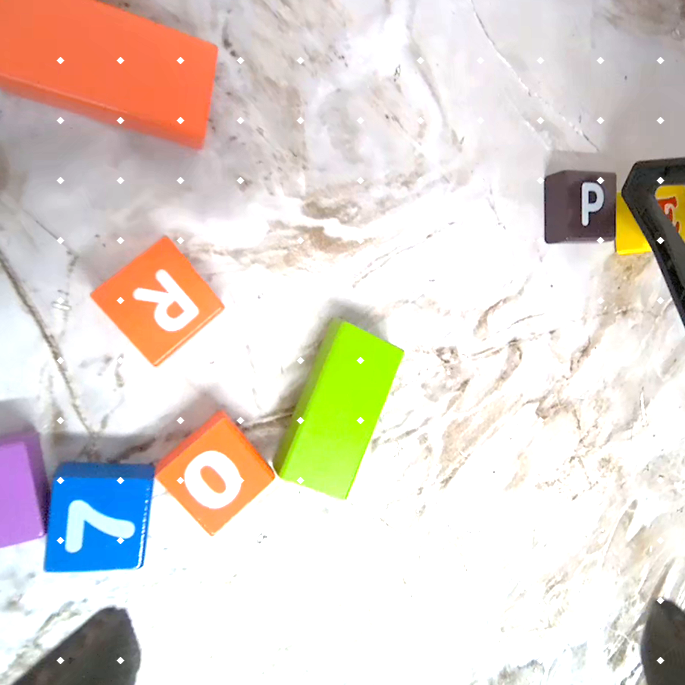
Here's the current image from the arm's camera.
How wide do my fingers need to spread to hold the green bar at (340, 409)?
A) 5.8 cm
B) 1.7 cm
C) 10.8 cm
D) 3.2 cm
D

